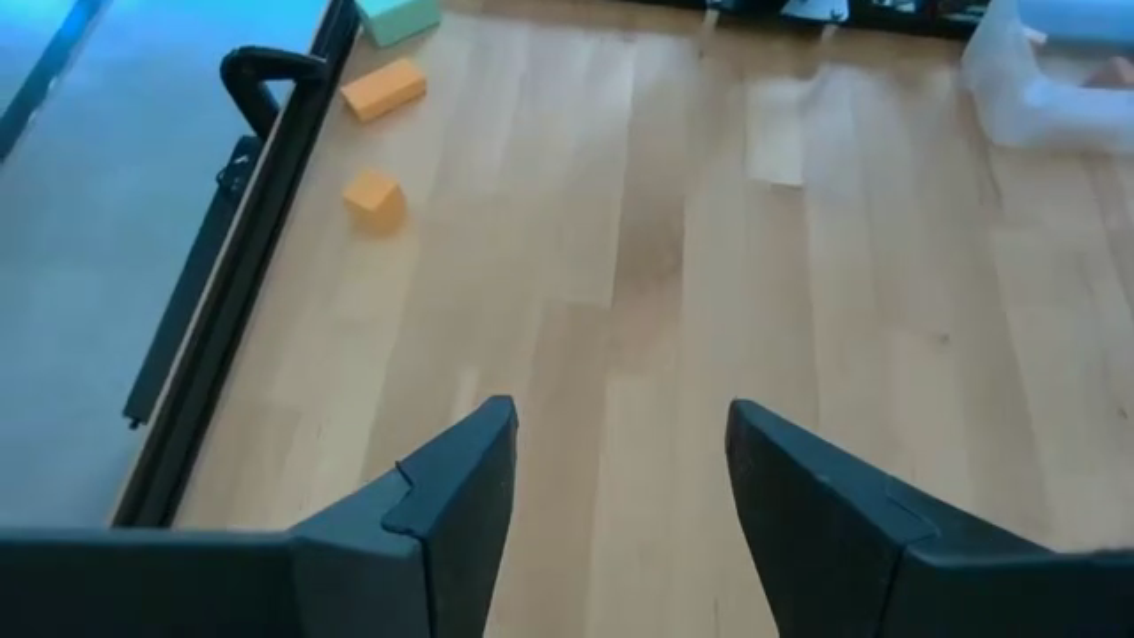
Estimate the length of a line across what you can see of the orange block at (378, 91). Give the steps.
Real size ≈ 6.3 cm
Edge pixels: (352, 105), (420, 71)
Size in pixels = sqrt((420 - 352)^2 + (105 - 71)^2) = 76 px
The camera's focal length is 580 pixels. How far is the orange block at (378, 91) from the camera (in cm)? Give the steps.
Distance = focal length * real size / size in pixels = 580 * 6.3 / 76 = 48.1 cm
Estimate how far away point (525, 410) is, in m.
0.37
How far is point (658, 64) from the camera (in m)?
0.52
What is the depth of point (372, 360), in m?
0.38
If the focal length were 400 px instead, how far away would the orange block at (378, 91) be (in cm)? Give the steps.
Distance = focal length * real size / size in pixels = 400 * 6.3 / 76 = 33.2 cm
